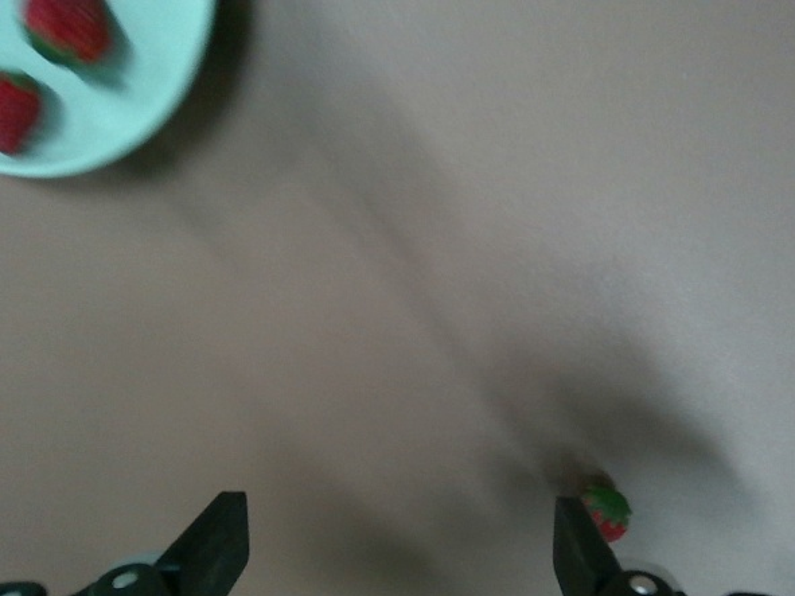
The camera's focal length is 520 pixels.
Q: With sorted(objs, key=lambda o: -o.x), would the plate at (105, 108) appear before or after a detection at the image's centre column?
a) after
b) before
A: a
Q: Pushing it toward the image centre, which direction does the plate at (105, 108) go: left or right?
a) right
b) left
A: a
